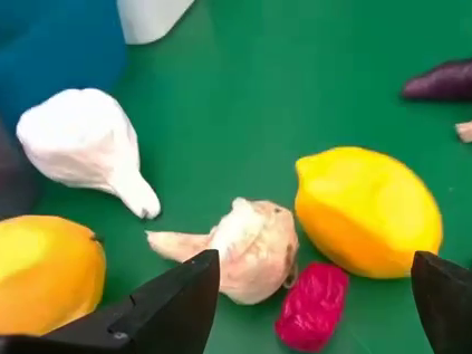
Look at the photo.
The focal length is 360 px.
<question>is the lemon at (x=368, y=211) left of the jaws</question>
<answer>No</answer>
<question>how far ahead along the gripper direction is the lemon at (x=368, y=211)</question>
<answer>3.6 centimeters in the pointing direction.</answer>
